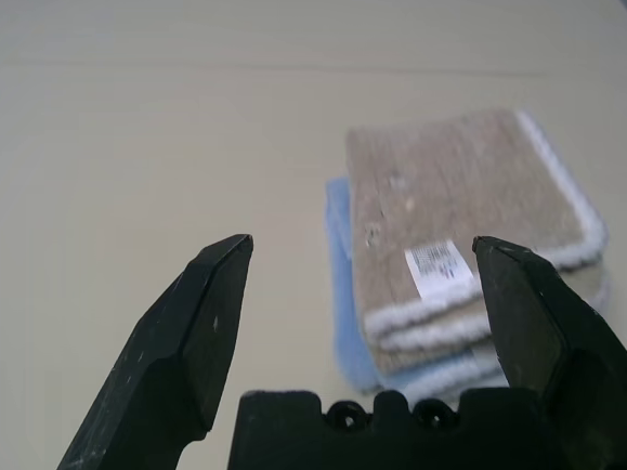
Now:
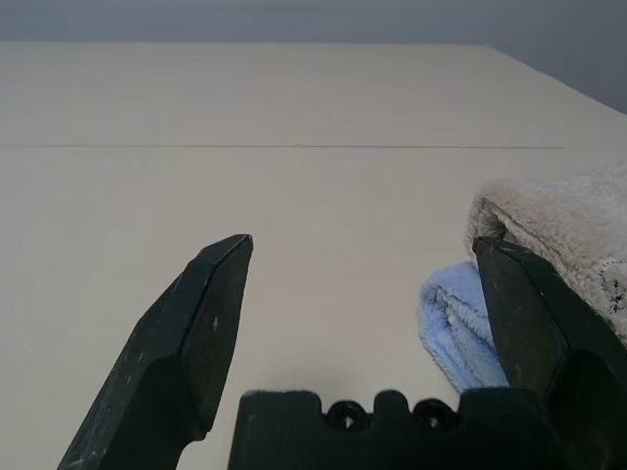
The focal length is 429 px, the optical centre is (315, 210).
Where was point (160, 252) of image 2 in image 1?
[227, 162]
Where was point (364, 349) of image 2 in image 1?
[327, 234]
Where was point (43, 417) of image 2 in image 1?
[163, 242]
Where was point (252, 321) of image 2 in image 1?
[271, 210]
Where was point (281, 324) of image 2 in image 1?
[286, 214]
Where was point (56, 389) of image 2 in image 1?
[168, 230]
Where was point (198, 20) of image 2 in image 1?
out of view
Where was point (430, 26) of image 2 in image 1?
out of view
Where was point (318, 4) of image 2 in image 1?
out of view
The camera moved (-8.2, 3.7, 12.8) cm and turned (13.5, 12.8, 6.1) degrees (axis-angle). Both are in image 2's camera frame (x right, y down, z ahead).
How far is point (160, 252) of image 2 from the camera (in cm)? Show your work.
Match in image 1: (227, 162)
Lens distortion: small
Corrected for the turn = (227, 162) rotated by (-13.5, -12.8, -6.1) degrees = (120, 280)
Disparity in x = 120 - 160 = -40 px
Pixels from centre = 120 - 315 = -195 px
Depth = (focal length * move right - pixels from centre * move ahead) / disparity = (429 * (-8.2) - (-195) * 12.8) / (-40) = (-3517.8 - (-2496)) / (-40) = -1021.8 / (-40) = 25.5 cm
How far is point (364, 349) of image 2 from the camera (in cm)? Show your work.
Match in image 1: (327, 234)
Lens distortion: small
Corrected for the turn = (327, 234) rotated by (-13.5, -12.8, -6.1) degrees = (237, 344)
Disparity in x = 237 - 364 = -127 px
Pixels from centre = 237 - 315 = -78 px
Depth = (focal length * move right - pixels from centre * move ahead) / disparity = (429 * (-8.2) - (-78) * 12.8) / (-127) = (-3517.8 - (-998.4)) / (-127) = -2519.4 / (-127) = 19.8 cm
